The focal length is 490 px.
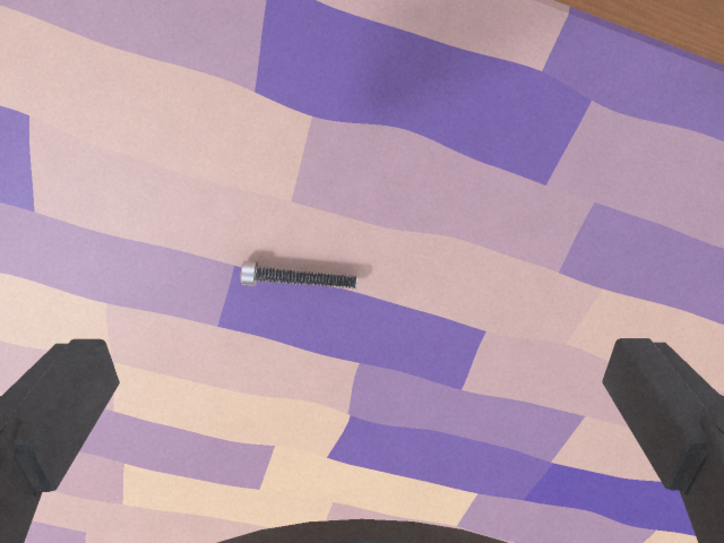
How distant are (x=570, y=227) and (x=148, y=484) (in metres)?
0.23

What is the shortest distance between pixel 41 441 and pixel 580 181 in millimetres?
171

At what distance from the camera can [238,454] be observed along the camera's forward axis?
0.24 meters

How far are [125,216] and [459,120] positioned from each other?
124mm

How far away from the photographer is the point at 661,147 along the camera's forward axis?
16.7 cm

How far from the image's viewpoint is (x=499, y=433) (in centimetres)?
23.4

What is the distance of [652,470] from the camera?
0.809 feet

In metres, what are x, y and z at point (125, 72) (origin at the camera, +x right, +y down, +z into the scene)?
(-0.075, -0.063, 0.156)

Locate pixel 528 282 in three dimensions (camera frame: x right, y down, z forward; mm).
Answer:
(66, 4, 193)

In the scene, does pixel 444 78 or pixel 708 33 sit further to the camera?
pixel 708 33

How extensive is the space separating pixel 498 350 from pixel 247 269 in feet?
0.36

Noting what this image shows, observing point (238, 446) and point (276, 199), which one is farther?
point (238, 446)

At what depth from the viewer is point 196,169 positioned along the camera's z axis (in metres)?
0.17

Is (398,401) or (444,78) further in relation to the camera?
(398,401)

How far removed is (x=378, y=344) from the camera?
0.21 metres

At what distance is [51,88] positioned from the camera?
15.8cm

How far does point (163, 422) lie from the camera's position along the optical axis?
9.05 inches
